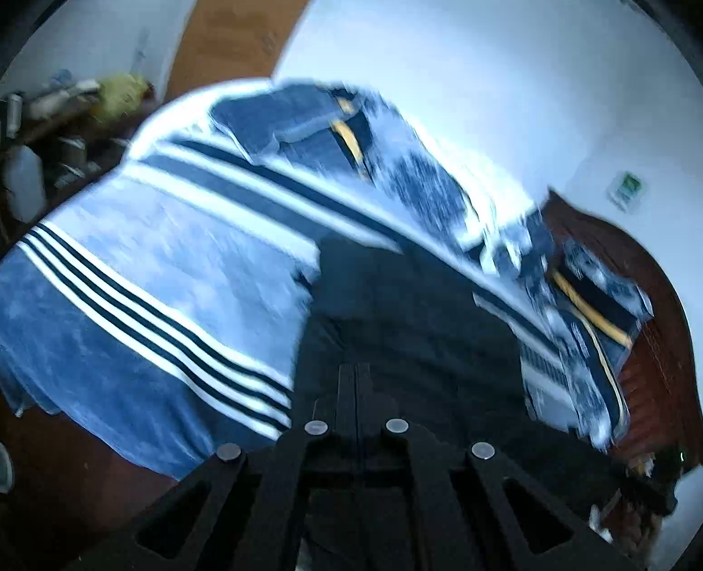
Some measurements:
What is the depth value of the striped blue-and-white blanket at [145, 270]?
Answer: 0.341 m
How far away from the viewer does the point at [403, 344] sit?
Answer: 0.437 m
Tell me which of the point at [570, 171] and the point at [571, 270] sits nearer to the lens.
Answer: The point at [571, 270]
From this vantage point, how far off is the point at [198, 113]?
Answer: 0.688 m
